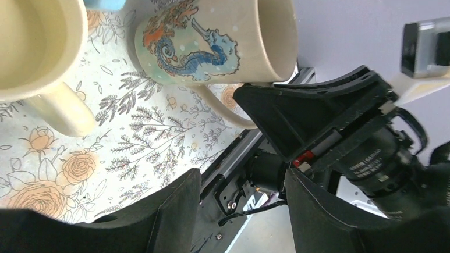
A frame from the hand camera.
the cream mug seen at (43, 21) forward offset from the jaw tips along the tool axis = 102 millimeters
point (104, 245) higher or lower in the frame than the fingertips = lower
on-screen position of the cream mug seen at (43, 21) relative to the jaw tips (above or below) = above
